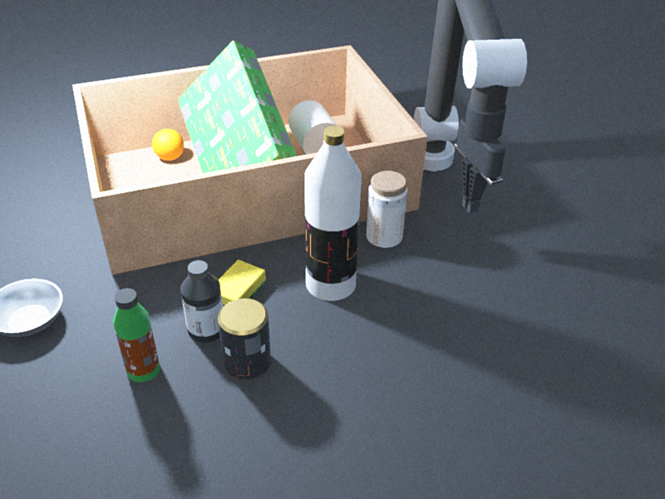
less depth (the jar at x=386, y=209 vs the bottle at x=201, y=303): the bottle
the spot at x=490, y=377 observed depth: 1.11 metres
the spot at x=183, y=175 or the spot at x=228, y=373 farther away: the spot at x=183, y=175
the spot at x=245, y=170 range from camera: 1.23 metres
